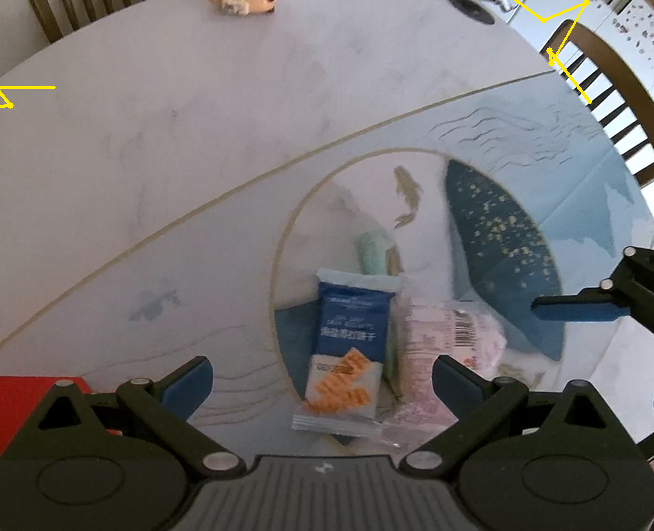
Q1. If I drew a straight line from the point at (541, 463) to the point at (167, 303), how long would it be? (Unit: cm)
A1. 23.0cm

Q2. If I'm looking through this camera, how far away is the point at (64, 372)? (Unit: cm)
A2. 18.9cm

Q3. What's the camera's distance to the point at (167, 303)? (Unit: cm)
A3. 22.1cm

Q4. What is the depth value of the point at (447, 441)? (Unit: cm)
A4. 6.3cm

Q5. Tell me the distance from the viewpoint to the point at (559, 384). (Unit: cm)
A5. 21.5cm

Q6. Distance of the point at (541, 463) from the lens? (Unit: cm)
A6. 4.7cm

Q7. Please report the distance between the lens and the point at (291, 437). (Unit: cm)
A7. 19.0cm

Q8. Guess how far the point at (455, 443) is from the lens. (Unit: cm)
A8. 6.1cm

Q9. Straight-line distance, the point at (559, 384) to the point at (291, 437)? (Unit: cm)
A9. 20.9cm

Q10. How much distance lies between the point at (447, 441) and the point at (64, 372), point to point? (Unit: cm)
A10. 25.7cm

